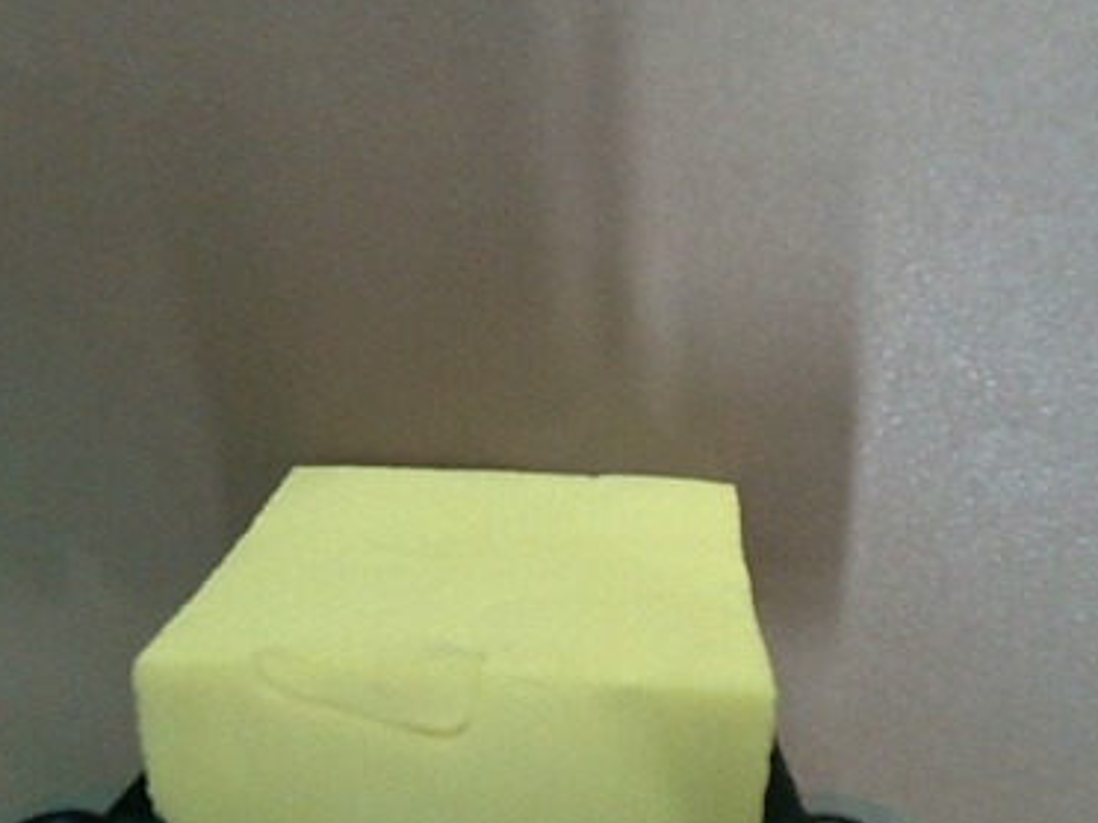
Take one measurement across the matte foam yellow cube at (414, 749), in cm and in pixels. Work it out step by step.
Real span ≈ 6.0 cm
Edges: (146, 749), (768, 749)
Span in the image = 768 − 146 = 622 px
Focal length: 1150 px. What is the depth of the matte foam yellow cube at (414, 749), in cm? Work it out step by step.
Depth = focal length × real span ÷ span in the image = 1150 × 6.0 ÷ 622 = 11.1 cm
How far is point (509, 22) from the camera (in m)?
0.15
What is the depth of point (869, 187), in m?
0.15
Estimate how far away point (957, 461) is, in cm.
15.7
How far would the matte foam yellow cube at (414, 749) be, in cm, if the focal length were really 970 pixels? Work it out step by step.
Depth = focal length × real span ÷ span in the image = 970 × 6.0 ÷ 622 = 9.4 cm
